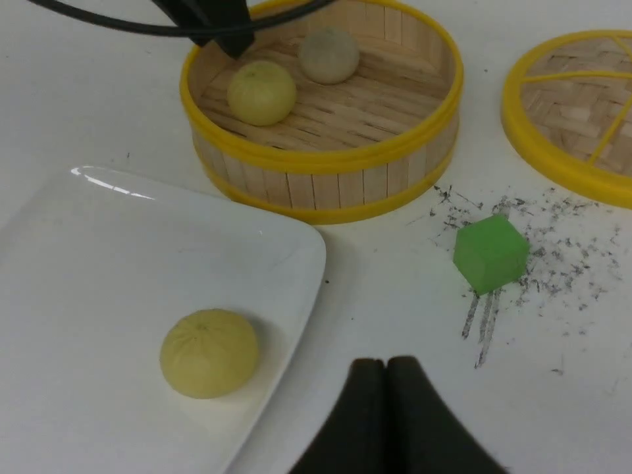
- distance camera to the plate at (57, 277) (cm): 41.8
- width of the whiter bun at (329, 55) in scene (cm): 5.2
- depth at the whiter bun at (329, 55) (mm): 500
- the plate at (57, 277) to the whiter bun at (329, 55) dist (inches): 10.7
